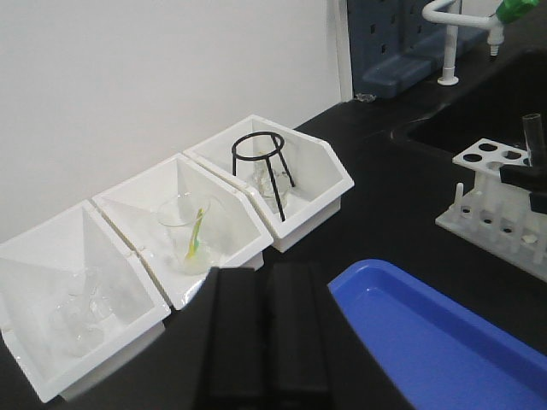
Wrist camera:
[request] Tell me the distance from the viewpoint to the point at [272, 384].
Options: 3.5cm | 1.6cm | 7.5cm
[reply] 7.5cm
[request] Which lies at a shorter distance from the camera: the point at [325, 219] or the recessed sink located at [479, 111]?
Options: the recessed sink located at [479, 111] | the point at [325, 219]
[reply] the point at [325, 219]
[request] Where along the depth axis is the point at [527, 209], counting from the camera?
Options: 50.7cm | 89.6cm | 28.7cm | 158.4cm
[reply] 50.7cm
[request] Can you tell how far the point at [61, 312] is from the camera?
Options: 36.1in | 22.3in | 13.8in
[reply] 22.3in
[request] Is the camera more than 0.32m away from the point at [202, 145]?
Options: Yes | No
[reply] Yes
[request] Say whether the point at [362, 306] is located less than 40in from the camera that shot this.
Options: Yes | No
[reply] Yes
